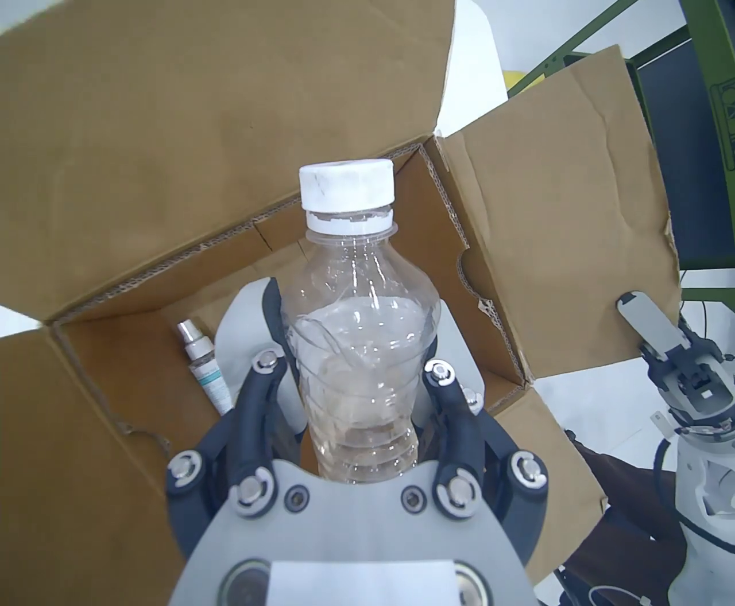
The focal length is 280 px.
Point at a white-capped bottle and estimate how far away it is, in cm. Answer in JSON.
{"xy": [360, 314], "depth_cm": 9.3}
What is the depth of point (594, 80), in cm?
16.0
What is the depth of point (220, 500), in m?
0.070
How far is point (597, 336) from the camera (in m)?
0.221
